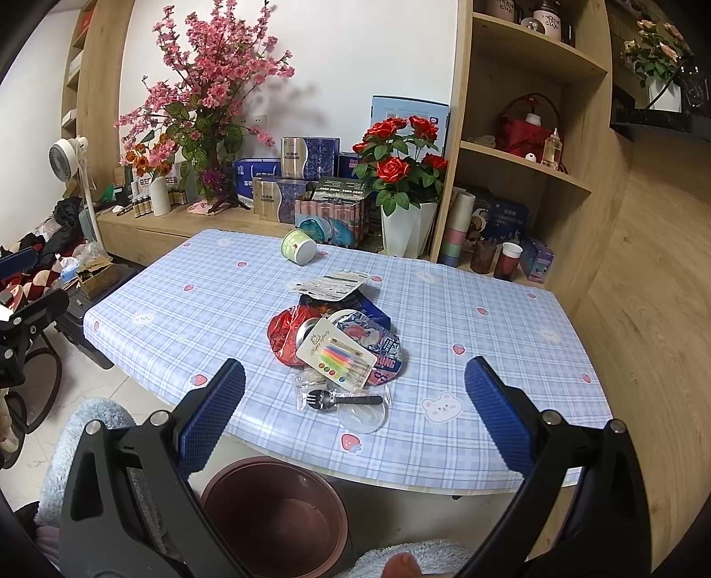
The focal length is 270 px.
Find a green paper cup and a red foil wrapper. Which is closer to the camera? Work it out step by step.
Green paper cup: pixel (299, 246), depth ≈ 65.8 cm
Red foil wrapper: pixel (287, 336), depth ≈ 43.0 cm
Comparison: 43.0 < 65.8
Answer: red foil wrapper
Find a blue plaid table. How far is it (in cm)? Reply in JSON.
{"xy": [489, 285], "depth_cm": 70.1}
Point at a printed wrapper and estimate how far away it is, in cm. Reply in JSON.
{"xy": [382, 345], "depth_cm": 42.1}
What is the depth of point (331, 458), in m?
0.309
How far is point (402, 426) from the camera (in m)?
0.350
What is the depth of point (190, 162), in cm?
103.7
